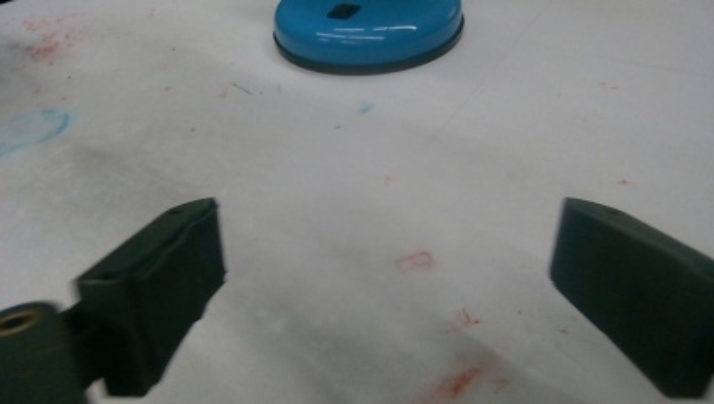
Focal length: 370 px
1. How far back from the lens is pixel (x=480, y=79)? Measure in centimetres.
Around 22.4cm.
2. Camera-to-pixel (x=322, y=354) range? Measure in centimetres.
Around 11.9cm.
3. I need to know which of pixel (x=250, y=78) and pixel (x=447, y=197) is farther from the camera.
Pixel (x=250, y=78).
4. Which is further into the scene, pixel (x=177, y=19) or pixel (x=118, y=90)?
Pixel (x=177, y=19).
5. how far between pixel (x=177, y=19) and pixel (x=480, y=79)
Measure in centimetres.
Around 27.9cm.
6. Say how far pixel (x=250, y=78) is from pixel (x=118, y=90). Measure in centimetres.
Around 9.2cm.
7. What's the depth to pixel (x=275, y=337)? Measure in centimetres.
Around 12.4cm.
